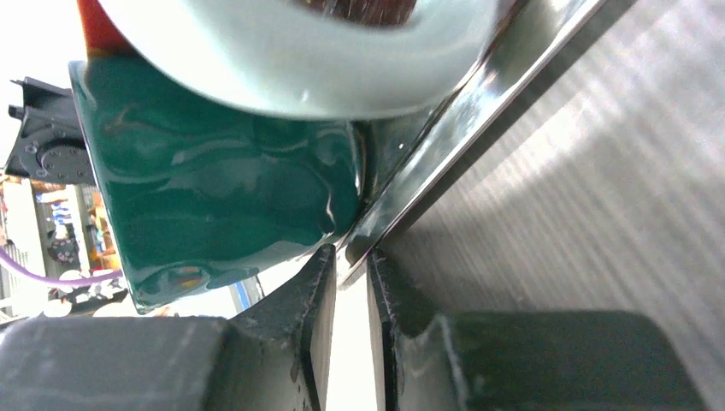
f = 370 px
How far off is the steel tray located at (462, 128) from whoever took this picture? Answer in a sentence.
The estimated depth of the steel tray located at (462, 128) from the camera is 9.7 cm.

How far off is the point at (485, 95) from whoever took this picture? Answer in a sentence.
The estimated depth of the point at (485, 95) from the camera is 8.9 cm.

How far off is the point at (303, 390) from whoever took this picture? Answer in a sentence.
The estimated depth of the point at (303, 390) from the camera is 6.6 cm.

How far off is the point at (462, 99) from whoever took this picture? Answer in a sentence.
The estimated depth of the point at (462, 99) from the camera is 9.5 cm.

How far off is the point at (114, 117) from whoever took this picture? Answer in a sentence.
The estimated depth of the point at (114, 117) from the camera is 9.2 cm.

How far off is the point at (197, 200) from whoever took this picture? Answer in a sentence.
The estimated depth of the point at (197, 200) from the camera is 10.6 cm.

